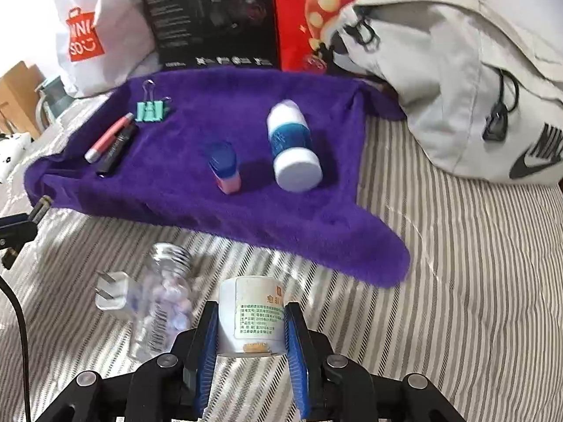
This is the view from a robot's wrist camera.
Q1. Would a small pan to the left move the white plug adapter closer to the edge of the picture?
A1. no

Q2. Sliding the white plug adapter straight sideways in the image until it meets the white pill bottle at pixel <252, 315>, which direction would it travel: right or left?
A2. right

